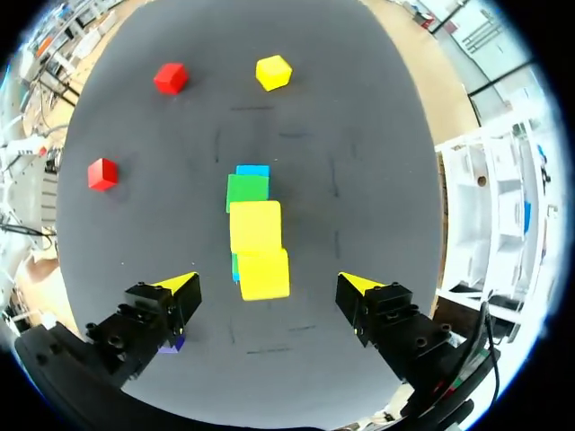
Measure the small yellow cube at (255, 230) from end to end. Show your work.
Actual size ≈ 3.0 cm
Endpoints: (255, 201), (255, 252)
Apparent size = 252 − 201 = 51 px
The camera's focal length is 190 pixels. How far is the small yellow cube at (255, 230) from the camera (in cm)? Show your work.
Depth = focal length × actual size / apparent size = 190 × 3.0 / 51 = 11.2 cm
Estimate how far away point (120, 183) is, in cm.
18.2
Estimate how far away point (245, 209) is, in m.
0.109
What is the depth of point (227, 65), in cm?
20.0
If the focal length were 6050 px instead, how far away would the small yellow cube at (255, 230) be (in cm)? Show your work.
Depth = focal length × actual size / apparent size = 6050 × 3.0 / 51 = 355.9 cm
